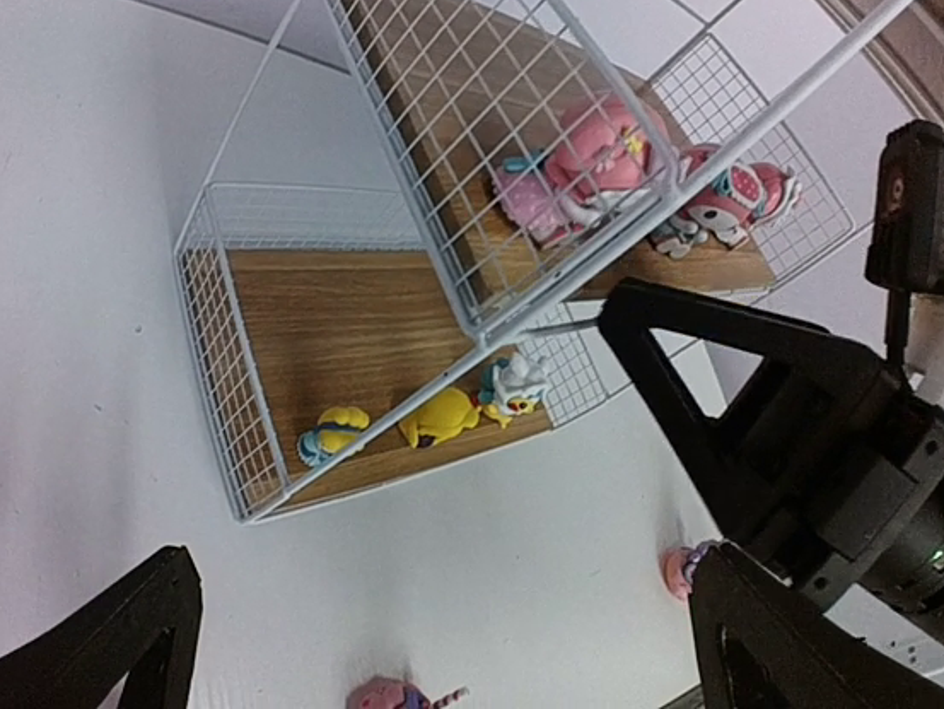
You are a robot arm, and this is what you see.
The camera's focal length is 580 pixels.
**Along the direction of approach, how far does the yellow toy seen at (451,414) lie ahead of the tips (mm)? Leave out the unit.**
250

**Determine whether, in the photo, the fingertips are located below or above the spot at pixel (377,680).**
above

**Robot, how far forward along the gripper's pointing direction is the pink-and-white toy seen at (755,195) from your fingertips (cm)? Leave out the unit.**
16

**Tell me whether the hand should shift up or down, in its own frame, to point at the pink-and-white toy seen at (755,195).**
up

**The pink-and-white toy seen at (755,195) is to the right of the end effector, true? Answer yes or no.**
yes

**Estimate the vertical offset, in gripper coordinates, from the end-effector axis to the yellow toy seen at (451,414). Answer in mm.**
152 down

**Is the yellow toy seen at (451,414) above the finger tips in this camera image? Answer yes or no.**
yes

